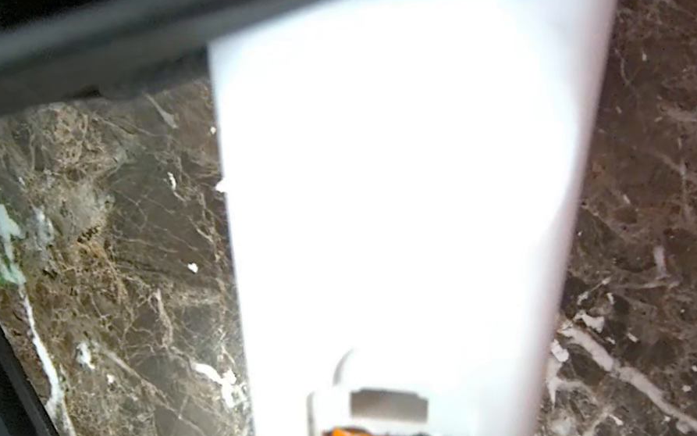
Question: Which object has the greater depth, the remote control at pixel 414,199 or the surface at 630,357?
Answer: the surface at 630,357

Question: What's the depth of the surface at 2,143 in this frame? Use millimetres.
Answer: about 291 millimetres

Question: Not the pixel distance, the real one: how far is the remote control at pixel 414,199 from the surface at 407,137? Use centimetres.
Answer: about 0.7 centimetres

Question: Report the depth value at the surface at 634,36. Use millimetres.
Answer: about 203 millimetres

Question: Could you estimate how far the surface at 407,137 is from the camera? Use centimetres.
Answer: about 6.7 centimetres

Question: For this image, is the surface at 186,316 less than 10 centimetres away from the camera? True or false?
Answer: false

